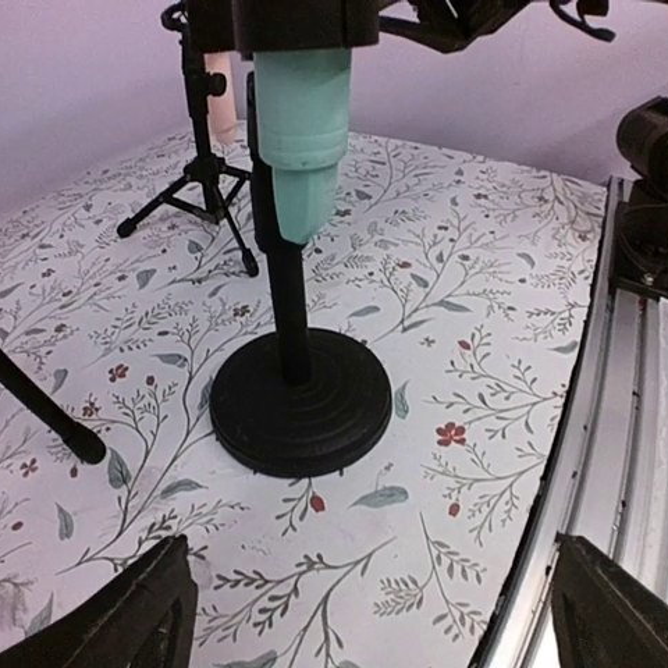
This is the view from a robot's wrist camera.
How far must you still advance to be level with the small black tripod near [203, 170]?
0.370 metres.
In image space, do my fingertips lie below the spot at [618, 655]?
No.
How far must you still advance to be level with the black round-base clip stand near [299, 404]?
0.152 metres.
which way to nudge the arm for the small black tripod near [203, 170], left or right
I'm going with left.
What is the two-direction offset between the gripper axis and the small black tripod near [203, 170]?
In the gripper frame, pointing the fingers straight at the small black tripod near [203, 170] calls for a shift of 0.158 metres to the left and 0.044 metres up.
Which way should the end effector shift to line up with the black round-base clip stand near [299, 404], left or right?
Should be left.
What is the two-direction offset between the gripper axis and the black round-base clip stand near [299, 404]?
Move 0.040 metres to the left and 0.062 metres down.
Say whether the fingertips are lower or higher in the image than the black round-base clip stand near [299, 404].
The fingertips are lower in the image.
